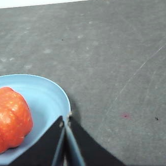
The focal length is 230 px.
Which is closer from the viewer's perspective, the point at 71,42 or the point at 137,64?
the point at 137,64

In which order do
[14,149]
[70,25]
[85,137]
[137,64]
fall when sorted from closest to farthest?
[85,137] < [14,149] < [137,64] < [70,25]

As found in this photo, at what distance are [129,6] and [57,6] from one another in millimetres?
228

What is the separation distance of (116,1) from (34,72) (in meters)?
0.40

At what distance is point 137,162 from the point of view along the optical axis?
0.24 metres

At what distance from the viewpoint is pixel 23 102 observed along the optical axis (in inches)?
10.38

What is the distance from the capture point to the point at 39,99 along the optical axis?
337 mm

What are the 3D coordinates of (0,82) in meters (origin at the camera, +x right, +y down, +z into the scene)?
(-0.133, -0.001, 0.360)

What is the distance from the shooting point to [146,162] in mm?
244

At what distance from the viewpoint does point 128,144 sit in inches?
10.39

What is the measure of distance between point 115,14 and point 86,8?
107 mm

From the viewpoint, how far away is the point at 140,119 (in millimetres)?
292

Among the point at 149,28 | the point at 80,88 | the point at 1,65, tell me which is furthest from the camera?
the point at 149,28

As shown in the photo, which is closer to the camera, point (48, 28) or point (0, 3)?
point (48, 28)

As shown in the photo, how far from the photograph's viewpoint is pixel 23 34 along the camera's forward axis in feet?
1.84

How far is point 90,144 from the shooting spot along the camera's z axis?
95mm

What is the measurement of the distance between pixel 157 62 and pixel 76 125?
12.27 inches

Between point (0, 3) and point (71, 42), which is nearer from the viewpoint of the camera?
point (71, 42)

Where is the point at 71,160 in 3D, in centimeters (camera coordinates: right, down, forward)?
(-0.5, 3.5, 10.2)

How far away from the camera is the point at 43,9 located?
71.2 cm

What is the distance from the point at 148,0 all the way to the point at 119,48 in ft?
0.96

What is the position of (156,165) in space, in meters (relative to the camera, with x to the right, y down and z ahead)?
(0.074, 0.083, 0.241)

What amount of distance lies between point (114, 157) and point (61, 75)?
12.18 inches
